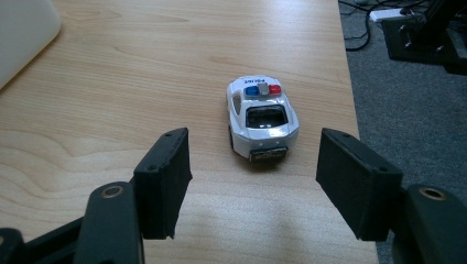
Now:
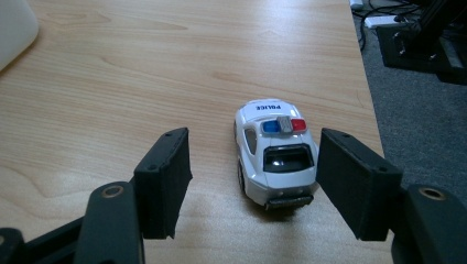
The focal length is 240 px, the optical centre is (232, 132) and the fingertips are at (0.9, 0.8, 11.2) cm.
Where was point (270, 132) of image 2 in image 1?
[251, 95]
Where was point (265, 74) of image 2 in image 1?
[256, 57]
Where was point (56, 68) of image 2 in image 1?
[76, 57]
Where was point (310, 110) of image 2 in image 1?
[293, 86]
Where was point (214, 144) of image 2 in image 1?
[209, 114]
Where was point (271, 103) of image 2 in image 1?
[257, 78]
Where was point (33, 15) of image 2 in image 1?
[56, 14]
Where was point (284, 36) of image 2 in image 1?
[274, 25]
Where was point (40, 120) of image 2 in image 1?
[65, 98]
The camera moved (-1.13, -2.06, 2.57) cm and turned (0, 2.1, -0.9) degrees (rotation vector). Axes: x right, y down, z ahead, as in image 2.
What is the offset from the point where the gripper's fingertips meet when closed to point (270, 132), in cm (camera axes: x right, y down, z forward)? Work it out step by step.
Same point in image 1: (251, 95)
Lens distortion: small
With the camera's turn undone = (251, 95) rotated by (0, -2.1, 0.9) degrees = (243, 95)
Shift in y = 95 - 132 = -37 px
Pixels from centre = 95 - 132 = -37 px
Depth = (focal length · move down - pixels from centre · move ahead) / shift = (240 · (-2.06) - (-37) · 2.57) / (-37) = (-494.4 - (-95.09)) / (-37) = -399.31 / (-37) = 10.8 cm
Right of the camera = (x - centre x) · depth / focal length = (270 - 232) · 10.8 / 240 = 1.7 cm
Down from the camera = (y - centre y) · depth / focal length = (132 - 132) · 10.8 / 240 = 0.0 cm
Offset = (right, down, depth) - fingertips = (1.7, 0.0, 10.8) - (0.9, 0.8, 11.2) = (0.8, -0.8, -0.4) cm
Between the fingers? yes
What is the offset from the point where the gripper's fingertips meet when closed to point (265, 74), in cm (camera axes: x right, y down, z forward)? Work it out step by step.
Same point in image 1: (256, 57)
Lens distortion: small
With the camera's turn undone = (256, 57) rotated by (0, -2.1, 0.9) degrees = (248, 58)
Shift in x = 248 - 265 = -17 px
Pixels from centre = 248 - 232 = 16 px
Depth = (focal length · move right - pixels from centre · move ahead) / shift = (240 · (-1.13) - 16 · 2.57) / (-17) = (-271.2 - 41.12) / (-17) = -312.32 / (-17) = 18.4 cm
Right of the camera = (x - centre x) · depth / focal length = (265 - 232) · 18.4 / 240 = 2.5 cm
Down from the camera = (y - centre y) · depth / focal length = (74 - 132) · 18.4 / 240 = -4.4 cm
Offset = (right, down, depth) - fingertips = (2.5, -4.4, 18.4) - (0.9, 0.8, 11.2) = (1.6, -5.2, 7.2) cm
Between the fingers? no
